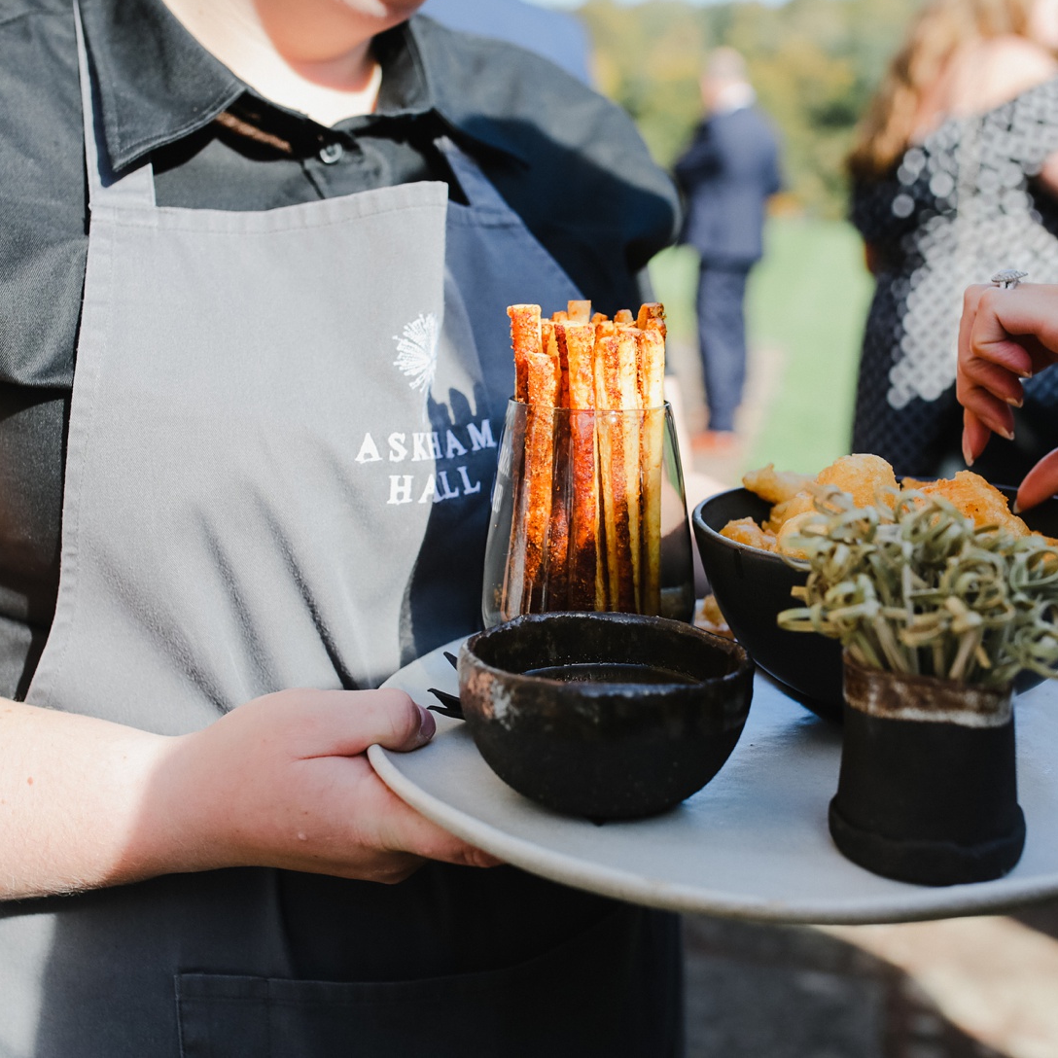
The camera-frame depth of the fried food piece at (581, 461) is 63.7 centimetres.
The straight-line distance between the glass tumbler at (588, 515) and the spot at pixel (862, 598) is 16.5 centimetres.
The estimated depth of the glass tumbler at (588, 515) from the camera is 64.4 centimetres.
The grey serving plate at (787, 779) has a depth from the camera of 58.8 centimetres.
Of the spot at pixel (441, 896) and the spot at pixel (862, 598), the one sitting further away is the spot at pixel (441, 896).
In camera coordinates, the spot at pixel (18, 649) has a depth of 66.8 centimetres.
